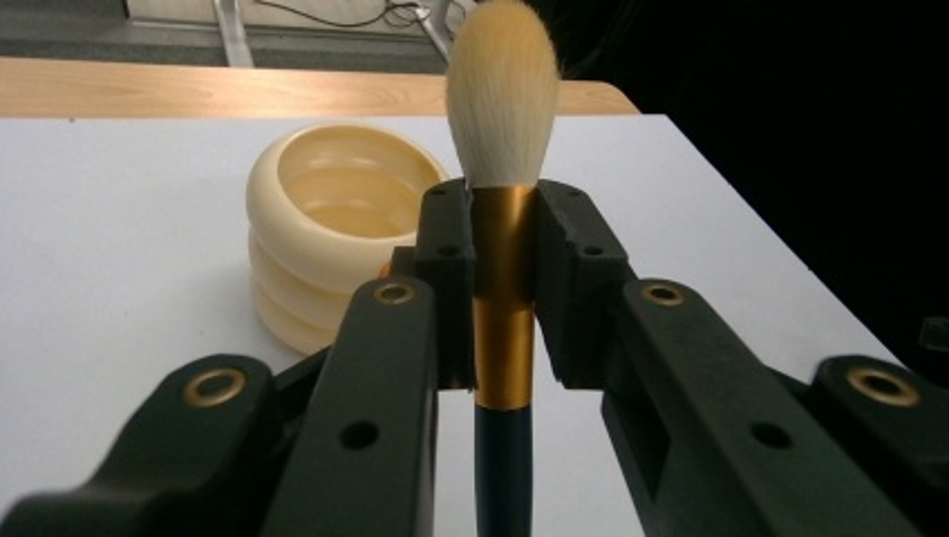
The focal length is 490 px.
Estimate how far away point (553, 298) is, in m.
0.095
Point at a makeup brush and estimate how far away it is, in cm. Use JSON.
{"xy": [502, 66], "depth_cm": 10.0}
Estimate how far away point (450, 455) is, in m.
0.264
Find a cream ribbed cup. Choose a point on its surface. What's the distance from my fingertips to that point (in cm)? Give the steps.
Where the fingertips would meet: at (496, 247), depth ≈ 10.8 cm
Cream ribbed cup: at (341, 180), depth ≈ 27.9 cm
Forward = object depth - fingertip depth = 27.9 - 10.8 = 17.1 cm
Right of the fingertips ≈ -8.1 cm
Down from the fingertips ≈ -4.6 cm
Total distance = sqrt(forward^2 + right^2 + down^2) = sqrt(17.1^2 + (-8.1)^2 + (-4.6)^2) = 19.5 cm
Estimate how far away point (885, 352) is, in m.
0.453
